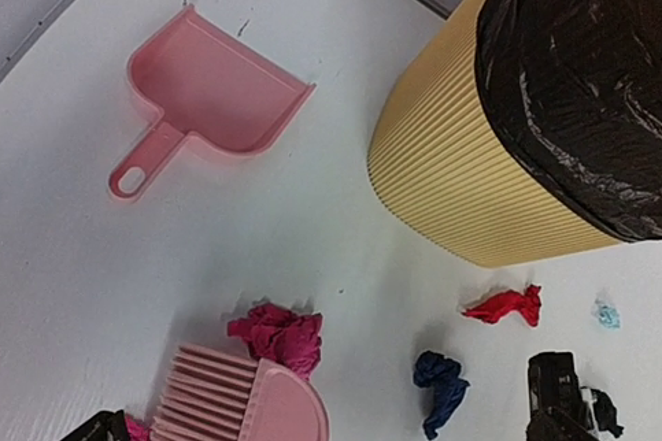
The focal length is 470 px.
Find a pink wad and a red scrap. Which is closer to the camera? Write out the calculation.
Pink wad: pixel (276, 334), depth ≈ 32.6 cm
Red scrap: pixel (503, 304), depth ≈ 42.8 cm
Compare the depths: 32.6 < 42.8
Closer: pink wad
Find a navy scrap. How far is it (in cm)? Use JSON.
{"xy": [440, 385], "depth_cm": 37.2}
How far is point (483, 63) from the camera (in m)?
0.27
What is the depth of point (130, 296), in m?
0.32
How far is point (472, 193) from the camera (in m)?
0.34
